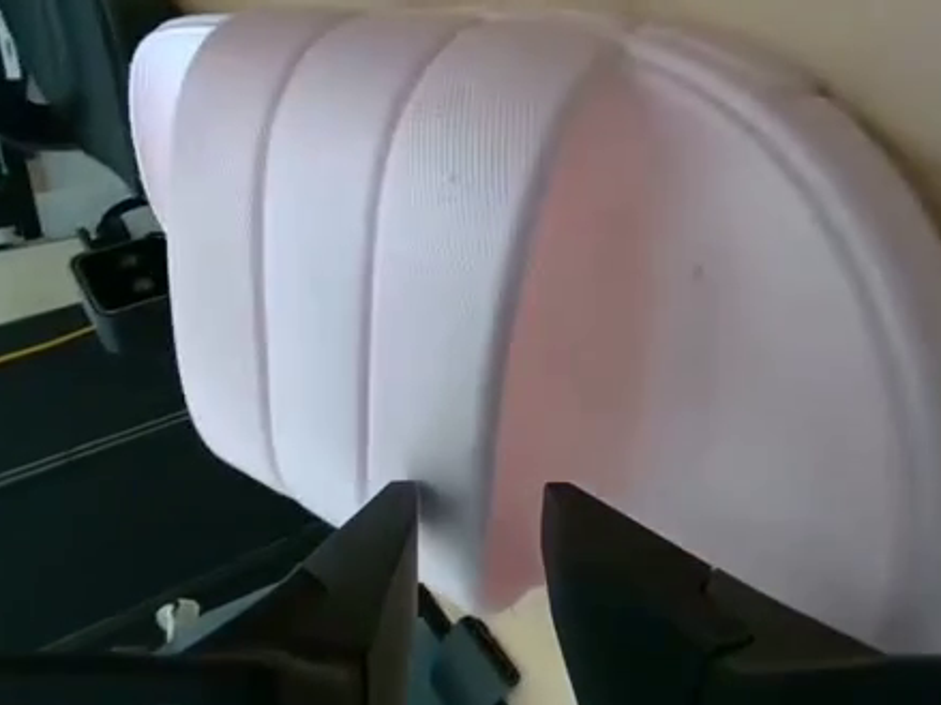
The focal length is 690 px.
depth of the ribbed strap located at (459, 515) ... 10 cm
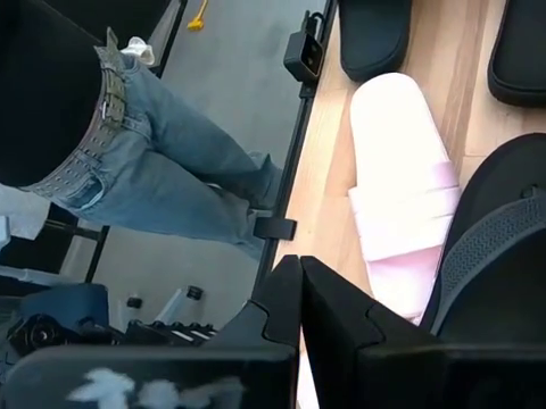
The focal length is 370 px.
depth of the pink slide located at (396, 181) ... 34 cm
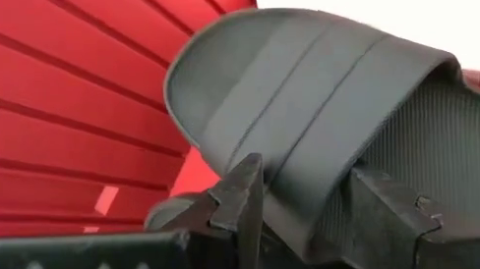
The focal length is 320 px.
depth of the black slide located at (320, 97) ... 11 cm
